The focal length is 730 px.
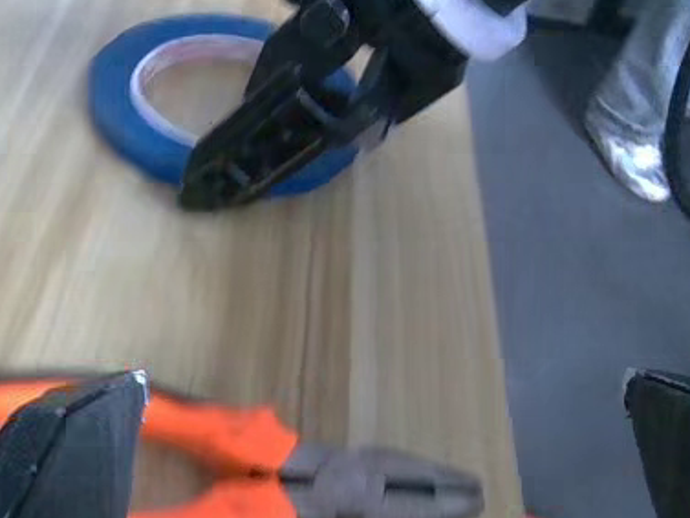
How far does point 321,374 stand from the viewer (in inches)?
9.45

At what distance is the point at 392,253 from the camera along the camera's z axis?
0.286 metres

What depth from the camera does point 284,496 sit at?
191 mm

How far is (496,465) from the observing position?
230 mm

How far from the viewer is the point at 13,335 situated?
0.739 feet

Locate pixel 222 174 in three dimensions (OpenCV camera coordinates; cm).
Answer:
(-4.3, -2.9, 25.8)

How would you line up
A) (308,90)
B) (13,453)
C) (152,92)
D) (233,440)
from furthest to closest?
(152,92), (308,90), (233,440), (13,453)

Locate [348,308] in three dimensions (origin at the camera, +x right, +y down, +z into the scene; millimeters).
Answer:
(1, 18, 262)

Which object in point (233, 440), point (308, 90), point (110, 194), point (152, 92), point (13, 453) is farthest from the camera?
point (152, 92)

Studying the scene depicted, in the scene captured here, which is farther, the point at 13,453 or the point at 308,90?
the point at 308,90

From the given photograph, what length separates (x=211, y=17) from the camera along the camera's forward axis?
36.2 cm

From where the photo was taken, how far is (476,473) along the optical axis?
227 millimetres

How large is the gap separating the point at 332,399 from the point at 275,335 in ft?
0.102

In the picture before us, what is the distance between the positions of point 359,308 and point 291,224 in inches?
1.85

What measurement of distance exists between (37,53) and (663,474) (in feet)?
1.044

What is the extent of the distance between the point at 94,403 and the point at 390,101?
0.174 meters

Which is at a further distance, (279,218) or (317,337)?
(279,218)

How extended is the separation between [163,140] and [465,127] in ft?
0.478

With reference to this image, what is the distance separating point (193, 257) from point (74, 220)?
4.6cm

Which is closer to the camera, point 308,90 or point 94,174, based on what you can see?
point 308,90

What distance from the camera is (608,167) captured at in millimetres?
1374

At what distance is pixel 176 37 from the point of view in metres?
0.341

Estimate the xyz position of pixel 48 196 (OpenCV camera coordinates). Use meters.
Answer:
(-0.111, -0.023, 0.270)
